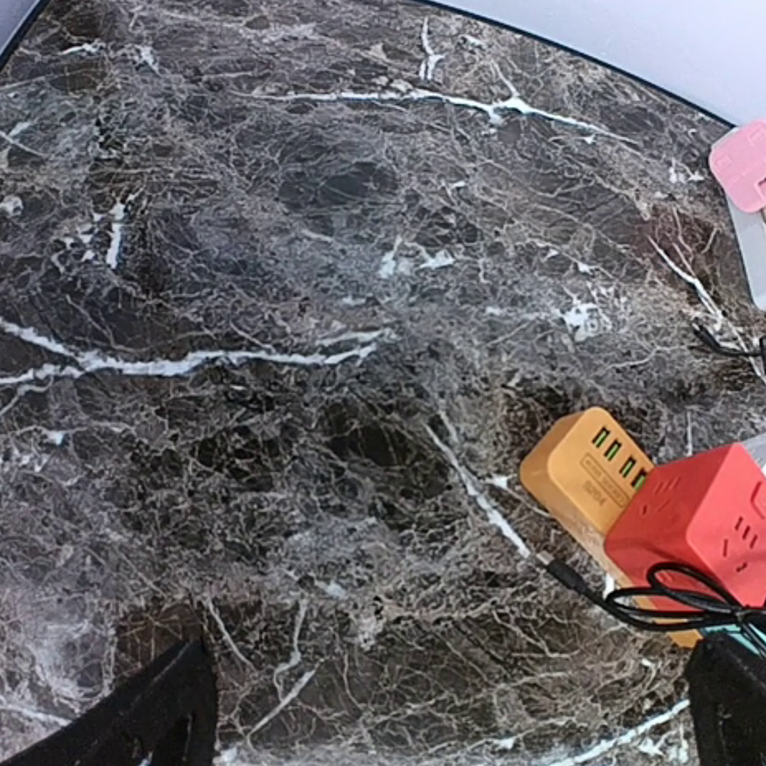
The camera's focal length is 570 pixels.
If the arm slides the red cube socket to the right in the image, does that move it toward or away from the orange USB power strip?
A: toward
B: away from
B
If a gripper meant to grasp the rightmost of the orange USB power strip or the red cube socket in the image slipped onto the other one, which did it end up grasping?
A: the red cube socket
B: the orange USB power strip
B
